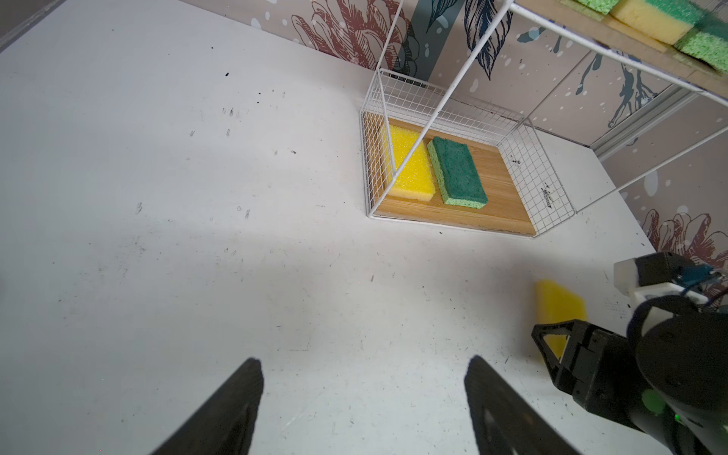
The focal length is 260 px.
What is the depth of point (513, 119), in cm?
64.8
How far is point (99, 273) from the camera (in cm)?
22.0
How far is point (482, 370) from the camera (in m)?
0.084
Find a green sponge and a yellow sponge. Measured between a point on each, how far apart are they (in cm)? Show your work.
Green sponge: at (458, 179), depth: about 39.1 cm
Yellow sponge: at (415, 182), depth: about 35.6 cm
Difference in the image plane: about 7.4 cm
Depth difference = 39.1 - 35.6 = 3.5 cm
Distance = sqrt(difference in the image plane^2 + depth difference^2) = sqrt(7.4^2 + 3.5^2) = 8.2 cm
